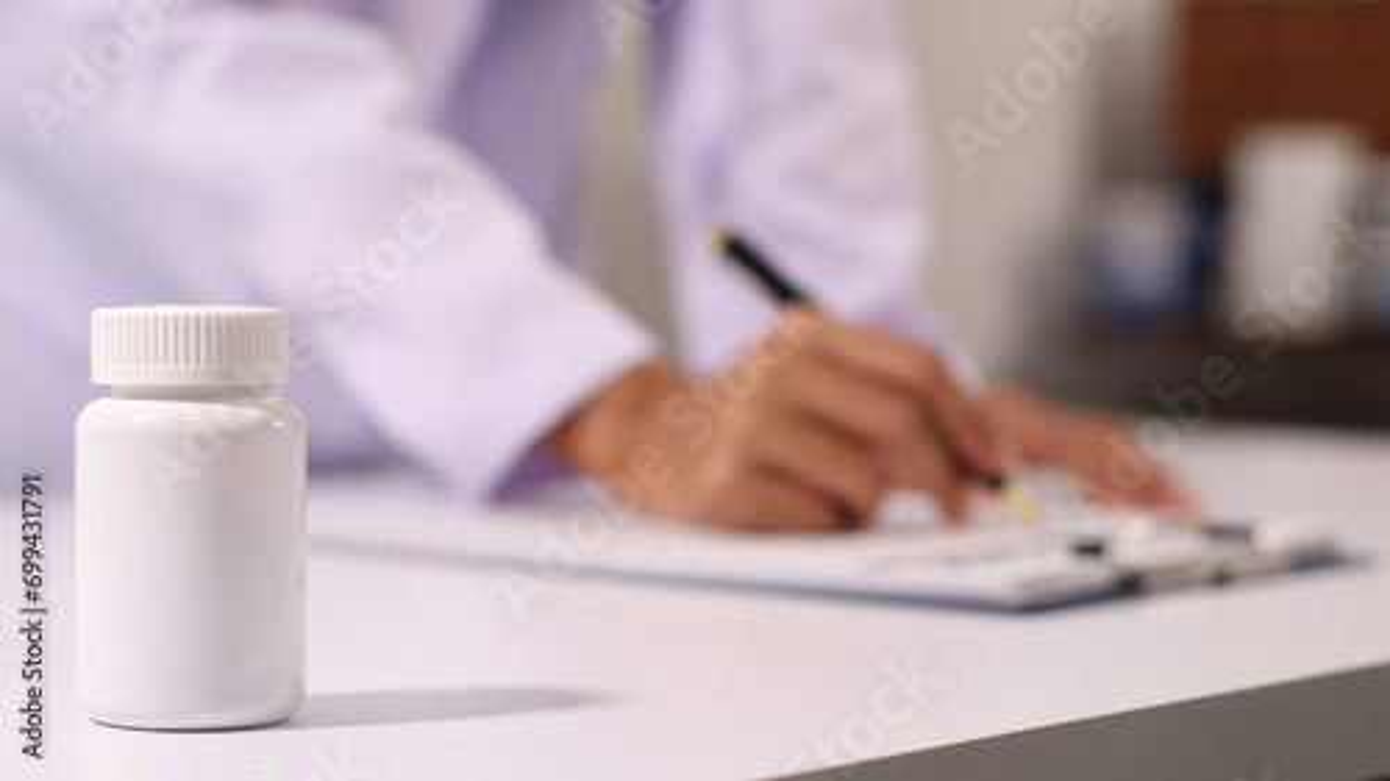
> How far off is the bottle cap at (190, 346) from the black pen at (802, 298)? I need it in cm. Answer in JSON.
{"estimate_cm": 34.7}
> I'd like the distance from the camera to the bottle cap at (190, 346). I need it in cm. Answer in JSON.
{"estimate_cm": 64.1}
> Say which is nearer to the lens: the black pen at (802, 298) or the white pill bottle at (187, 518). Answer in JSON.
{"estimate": "white pill bottle"}
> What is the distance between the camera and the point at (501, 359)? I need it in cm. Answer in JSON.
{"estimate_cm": 96.8}
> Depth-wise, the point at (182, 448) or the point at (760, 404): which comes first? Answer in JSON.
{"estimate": "point at (182, 448)"}
